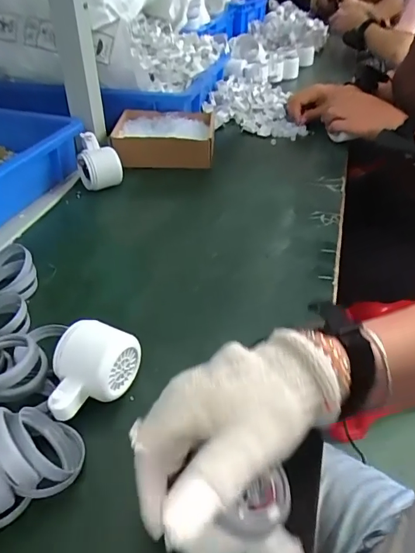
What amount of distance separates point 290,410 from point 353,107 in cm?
70.2

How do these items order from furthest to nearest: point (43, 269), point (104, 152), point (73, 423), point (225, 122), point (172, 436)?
point (225, 122) → point (104, 152) → point (43, 269) → point (73, 423) → point (172, 436)

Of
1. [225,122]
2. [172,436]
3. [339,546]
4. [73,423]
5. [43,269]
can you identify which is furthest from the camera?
[225,122]

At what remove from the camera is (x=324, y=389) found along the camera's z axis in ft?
0.85

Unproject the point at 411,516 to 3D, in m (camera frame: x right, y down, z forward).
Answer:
(0.140, 0.164, 0.299)

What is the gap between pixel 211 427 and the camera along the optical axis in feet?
0.81

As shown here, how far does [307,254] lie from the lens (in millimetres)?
542

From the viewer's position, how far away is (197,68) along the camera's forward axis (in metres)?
0.95

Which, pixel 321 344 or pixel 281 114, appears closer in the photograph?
pixel 321 344

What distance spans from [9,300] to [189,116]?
1.721 feet

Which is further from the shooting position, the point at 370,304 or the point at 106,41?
the point at 370,304

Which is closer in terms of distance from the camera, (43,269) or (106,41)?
(43,269)

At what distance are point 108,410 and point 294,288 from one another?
0.915 feet

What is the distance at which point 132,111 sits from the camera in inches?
32.64

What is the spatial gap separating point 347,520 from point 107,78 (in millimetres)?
791

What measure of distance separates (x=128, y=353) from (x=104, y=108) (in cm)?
59.3

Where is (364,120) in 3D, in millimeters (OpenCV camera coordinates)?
(278, -277, 777)

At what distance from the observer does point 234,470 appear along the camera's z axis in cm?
22.3

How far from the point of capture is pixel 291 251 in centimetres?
54.5

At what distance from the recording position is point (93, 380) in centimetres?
35.1

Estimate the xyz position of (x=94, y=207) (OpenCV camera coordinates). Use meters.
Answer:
(-0.173, -0.105, 0.672)

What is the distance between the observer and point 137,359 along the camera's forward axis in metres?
0.38

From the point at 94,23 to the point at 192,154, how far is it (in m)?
0.32
